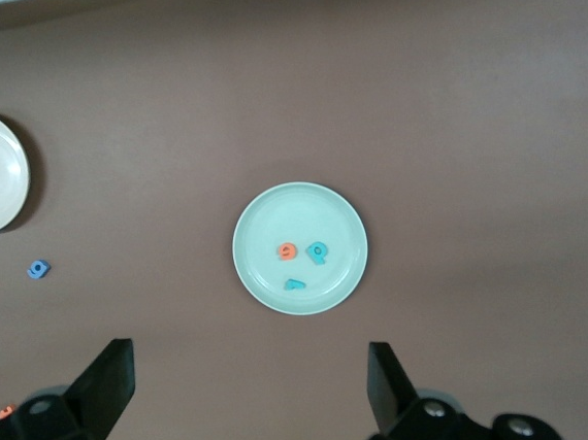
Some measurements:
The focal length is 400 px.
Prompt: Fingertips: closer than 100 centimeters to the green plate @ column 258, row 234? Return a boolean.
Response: true

